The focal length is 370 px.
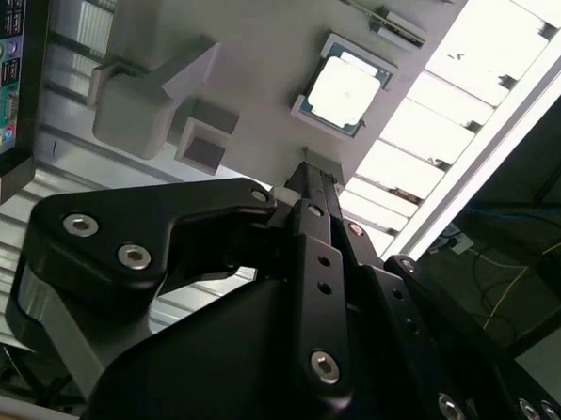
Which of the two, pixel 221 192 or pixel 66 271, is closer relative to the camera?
pixel 66 271

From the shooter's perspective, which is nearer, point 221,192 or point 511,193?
point 221,192

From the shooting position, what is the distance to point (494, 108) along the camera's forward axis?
0.960ft

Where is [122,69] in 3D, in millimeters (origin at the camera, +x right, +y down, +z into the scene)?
(-116, -104, 273)

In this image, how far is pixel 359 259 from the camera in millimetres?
108

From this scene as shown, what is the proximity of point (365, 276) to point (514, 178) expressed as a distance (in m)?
1.31

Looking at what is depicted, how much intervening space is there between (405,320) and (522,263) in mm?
1584

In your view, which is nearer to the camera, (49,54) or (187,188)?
(187,188)

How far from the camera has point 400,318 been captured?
0.08 meters

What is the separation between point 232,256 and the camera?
11.1 cm

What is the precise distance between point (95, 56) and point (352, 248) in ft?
0.89

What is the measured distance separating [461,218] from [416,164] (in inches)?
42.56

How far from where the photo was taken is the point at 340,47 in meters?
0.26

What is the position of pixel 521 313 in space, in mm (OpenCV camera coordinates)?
(1025, 440, 1558)

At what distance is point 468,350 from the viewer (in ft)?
0.30

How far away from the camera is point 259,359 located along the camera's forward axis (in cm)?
6.8

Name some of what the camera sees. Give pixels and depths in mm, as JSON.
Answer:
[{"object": "cpu", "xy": [343, 91], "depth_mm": 269}]

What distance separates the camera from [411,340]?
0.08 metres
